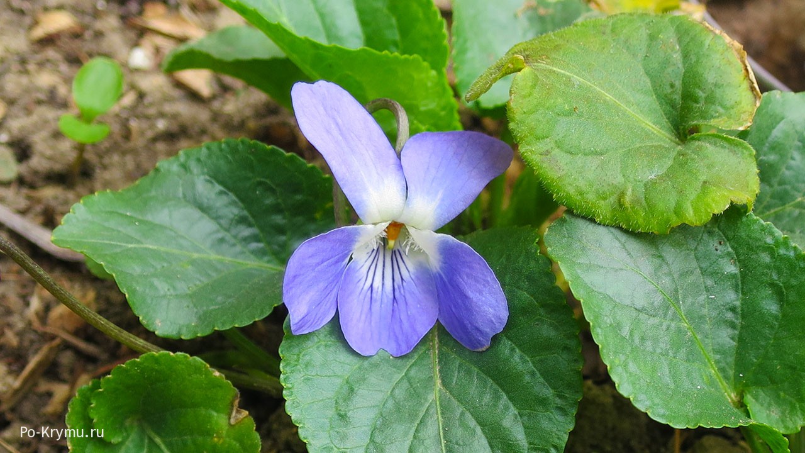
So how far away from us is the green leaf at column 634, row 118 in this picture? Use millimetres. about 88 millimetres
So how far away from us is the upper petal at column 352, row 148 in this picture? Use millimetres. about 86 millimetres
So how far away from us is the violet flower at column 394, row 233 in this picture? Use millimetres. about 93 millimetres
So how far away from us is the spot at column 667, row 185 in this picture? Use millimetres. about 84 millimetres
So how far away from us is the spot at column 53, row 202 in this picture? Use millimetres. about 119 millimetres
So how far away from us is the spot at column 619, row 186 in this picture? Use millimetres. about 84 millimetres
